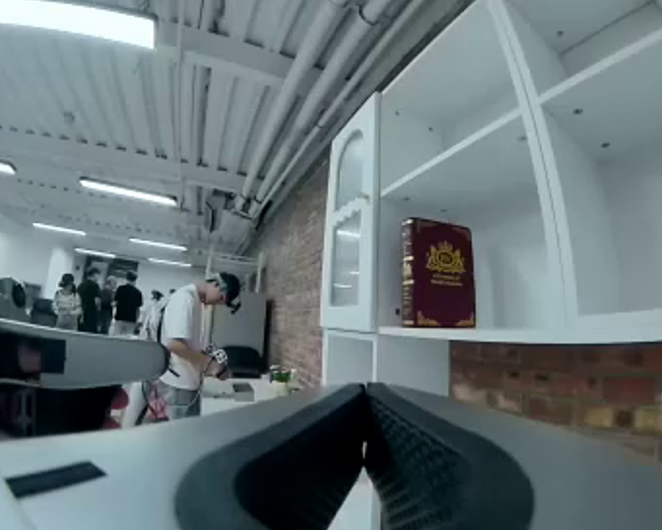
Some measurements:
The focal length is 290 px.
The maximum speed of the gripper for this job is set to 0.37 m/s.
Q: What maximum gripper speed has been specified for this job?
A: 0.37 m/s
Q: Taking 1.1 m as the threshold, is the book at (437,274) beyond it from the camera? (Y/N)
A: N
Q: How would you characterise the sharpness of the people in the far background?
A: Somewhat soft and lacking detail.
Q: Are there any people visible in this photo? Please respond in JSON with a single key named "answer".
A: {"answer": "yes"}
Q: When you look at this photo, can you tell me which of the two, pixel (369,146) or pixel (136,80), is positioned farther away from the camera that took it? Reply in plain English.
A: Comparing how far pixel (369,146) and pixel (136,80) are from the camera, the farther is pixel (136,80).
Q: Roughly how far is pixel (290,158) from the book at (437,274) in the actual scene? I need it in m. Reply in plain English.
A: A string stretched from pixel (290,158) to the book at (437,274) would measure 2.02 m.
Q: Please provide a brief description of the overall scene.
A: The photo shows an indoor space with exposed ceiling pipes, long overhead lights and a brick wall. White shelving stands on the right, holding an item with gold decoration, while several people stand or work on the left. Dark gripper fingers are visible in the foreground.
